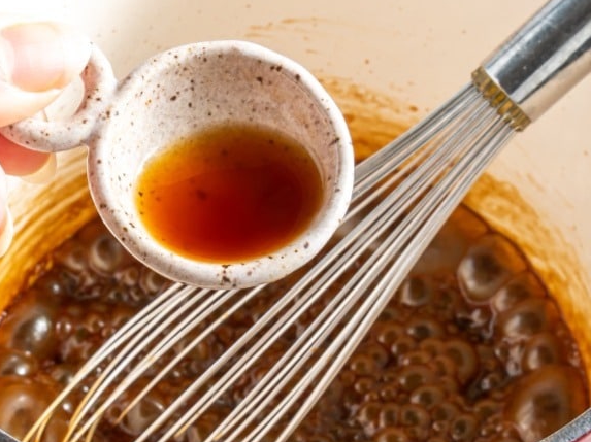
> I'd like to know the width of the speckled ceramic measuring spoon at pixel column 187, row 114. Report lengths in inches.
2.0 in
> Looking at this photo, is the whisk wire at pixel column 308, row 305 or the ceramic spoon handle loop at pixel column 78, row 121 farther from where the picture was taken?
The whisk wire
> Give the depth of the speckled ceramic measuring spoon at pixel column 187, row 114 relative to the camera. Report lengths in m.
0.439 m
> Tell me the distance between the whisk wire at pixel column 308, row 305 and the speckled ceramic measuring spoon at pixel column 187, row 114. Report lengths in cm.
5.5 cm
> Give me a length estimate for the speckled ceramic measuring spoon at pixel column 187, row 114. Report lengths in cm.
7.5 cm
